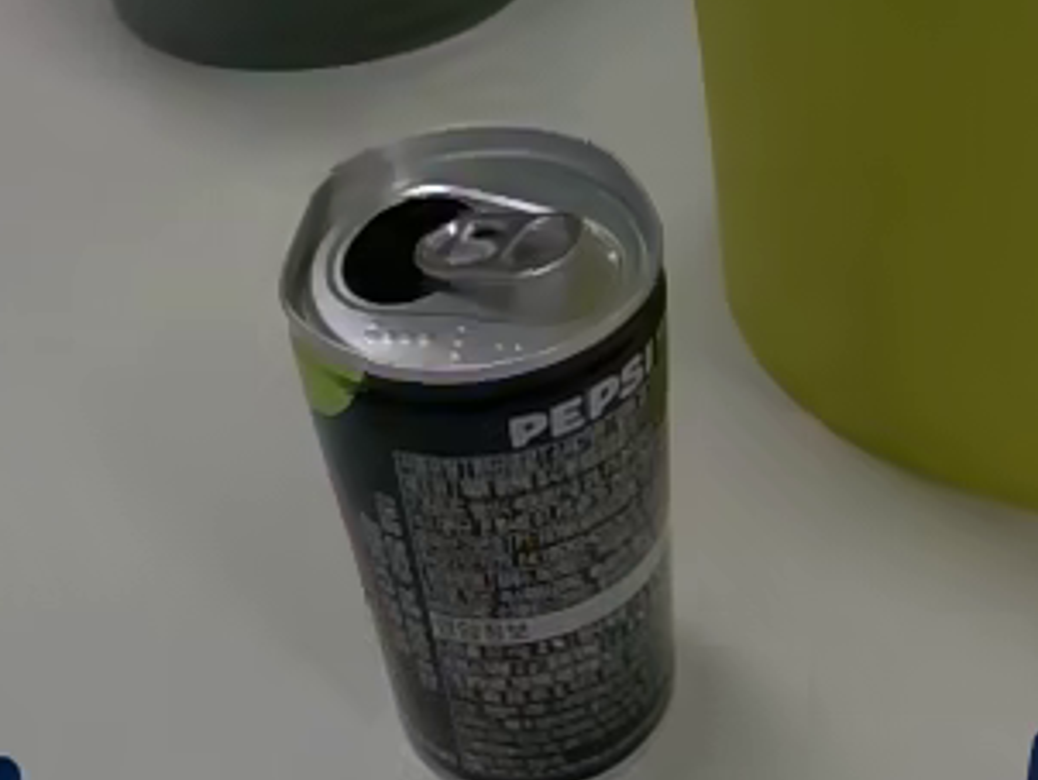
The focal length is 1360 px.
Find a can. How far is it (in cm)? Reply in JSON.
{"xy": [489, 462], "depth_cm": 17.2}
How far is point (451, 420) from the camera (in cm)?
16.8
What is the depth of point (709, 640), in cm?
25.4
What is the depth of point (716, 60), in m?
0.266
